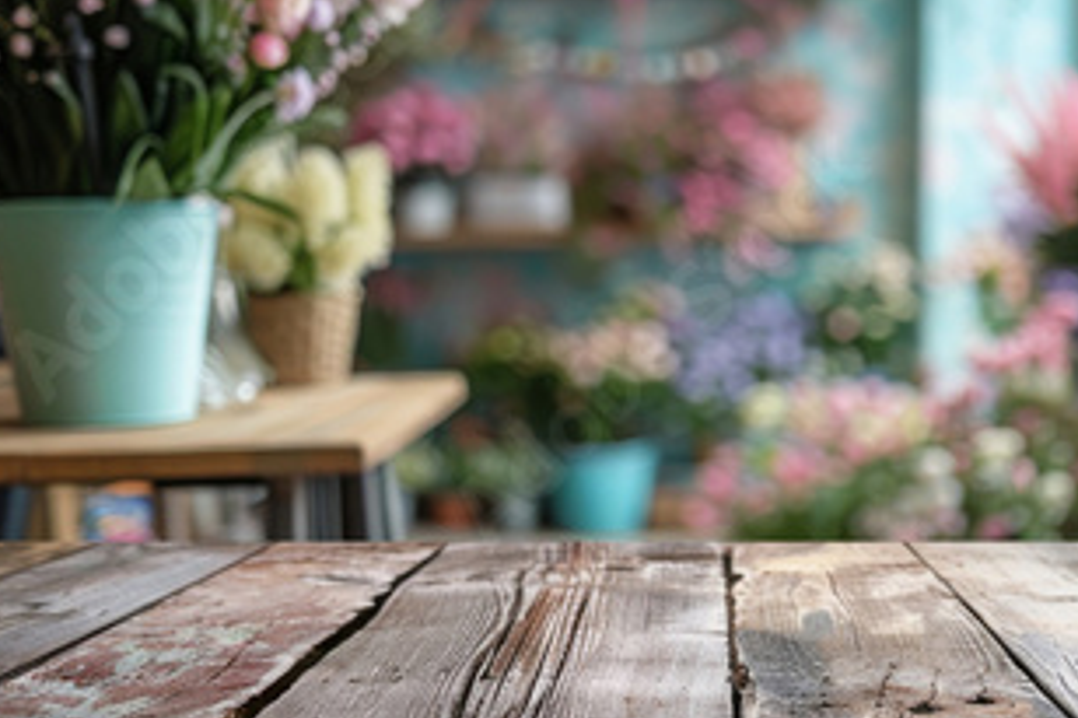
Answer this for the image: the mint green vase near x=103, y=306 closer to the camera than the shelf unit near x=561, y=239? yes
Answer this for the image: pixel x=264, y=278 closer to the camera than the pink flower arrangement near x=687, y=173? yes
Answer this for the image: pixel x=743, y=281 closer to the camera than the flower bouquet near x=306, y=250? no
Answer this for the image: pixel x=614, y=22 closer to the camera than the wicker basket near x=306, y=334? no
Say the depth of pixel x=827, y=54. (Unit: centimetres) That's 462.7 cm.
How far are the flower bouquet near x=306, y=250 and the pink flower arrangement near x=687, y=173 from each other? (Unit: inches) Just about 84.2 in.
